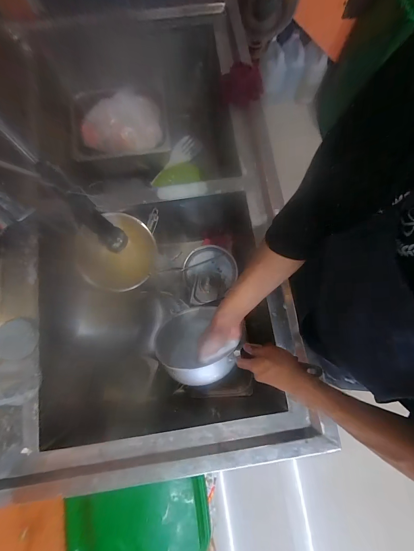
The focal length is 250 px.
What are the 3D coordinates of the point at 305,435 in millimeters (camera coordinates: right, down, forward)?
(195, 318, 489)

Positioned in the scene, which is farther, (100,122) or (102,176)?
(102,176)

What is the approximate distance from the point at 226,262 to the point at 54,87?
29.53 inches

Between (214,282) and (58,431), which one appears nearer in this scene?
(58,431)

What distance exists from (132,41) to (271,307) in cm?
86.9

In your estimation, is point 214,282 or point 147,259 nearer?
point 147,259

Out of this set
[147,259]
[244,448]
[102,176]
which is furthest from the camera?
[102,176]

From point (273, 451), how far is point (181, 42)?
1.103 meters

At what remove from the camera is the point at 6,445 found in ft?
1.655

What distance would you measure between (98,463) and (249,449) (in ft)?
0.967

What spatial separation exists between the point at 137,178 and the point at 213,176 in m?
0.310

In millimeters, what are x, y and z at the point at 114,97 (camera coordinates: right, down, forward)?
(-289, -555, 769)

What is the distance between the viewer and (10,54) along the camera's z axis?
65.6cm

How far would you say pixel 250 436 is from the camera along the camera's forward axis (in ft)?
1.623

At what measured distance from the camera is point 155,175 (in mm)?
955

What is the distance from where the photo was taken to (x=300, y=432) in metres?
0.492

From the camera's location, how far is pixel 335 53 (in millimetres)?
1355

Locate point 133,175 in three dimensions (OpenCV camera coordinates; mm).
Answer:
(-278, -381, 938)

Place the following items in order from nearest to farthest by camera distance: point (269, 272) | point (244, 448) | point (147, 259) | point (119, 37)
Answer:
point (269, 272) → point (244, 448) → point (147, 259) → point (119, 37)

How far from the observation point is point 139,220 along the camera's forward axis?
0.642 metres

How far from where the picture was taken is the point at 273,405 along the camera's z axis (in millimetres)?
533

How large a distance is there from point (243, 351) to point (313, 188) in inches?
12.59

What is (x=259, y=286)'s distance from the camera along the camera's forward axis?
0.434 meters
